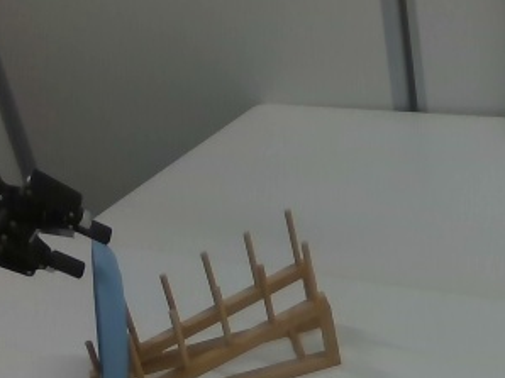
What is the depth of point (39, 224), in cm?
109.2
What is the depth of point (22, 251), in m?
1.125
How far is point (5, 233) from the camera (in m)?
1.101
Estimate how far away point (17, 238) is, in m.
1.115
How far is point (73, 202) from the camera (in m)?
1.089
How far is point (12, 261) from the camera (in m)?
1.145
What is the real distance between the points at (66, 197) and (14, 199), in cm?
5.3
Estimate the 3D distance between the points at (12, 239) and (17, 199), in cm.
5.5
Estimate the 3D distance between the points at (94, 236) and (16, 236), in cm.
8.4
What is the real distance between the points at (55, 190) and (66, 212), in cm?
2.6
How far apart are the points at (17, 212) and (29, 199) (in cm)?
2.0
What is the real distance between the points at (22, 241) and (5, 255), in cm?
3.8
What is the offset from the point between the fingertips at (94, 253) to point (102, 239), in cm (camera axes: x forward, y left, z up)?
-3.2, -1.8, 1.2
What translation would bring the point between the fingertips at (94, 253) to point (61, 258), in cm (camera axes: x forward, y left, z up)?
0.8, 3.9, -0.5
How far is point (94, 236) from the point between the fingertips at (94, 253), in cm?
4.1
